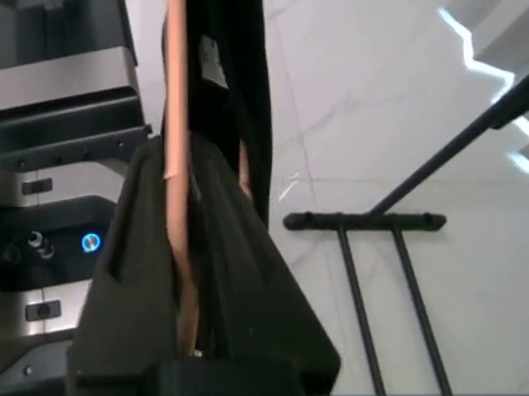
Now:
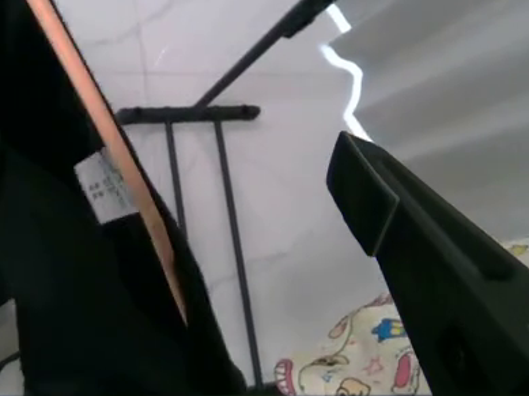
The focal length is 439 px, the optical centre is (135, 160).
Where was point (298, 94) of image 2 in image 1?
[489, 203]
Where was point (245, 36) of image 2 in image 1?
[416, 142]
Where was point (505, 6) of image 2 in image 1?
out of view
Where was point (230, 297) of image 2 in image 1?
out of view
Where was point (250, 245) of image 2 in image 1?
[457, 379]
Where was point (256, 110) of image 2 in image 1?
[441, 220]
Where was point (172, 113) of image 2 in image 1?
[344, 219]
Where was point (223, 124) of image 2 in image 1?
[404, 233]
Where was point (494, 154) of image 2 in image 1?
out of view
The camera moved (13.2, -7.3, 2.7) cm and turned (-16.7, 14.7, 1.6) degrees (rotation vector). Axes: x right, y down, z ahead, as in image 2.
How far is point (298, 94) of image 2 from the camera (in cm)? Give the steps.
Same point in image 1: (489, 203)
Lens distortion: too large to triangulate
Depth by eye ≈ 127.9 cm
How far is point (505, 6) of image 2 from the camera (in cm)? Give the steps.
Same point in image 1: out of view, so can't triangulate
Depth by eye ≈ 98.4 cm
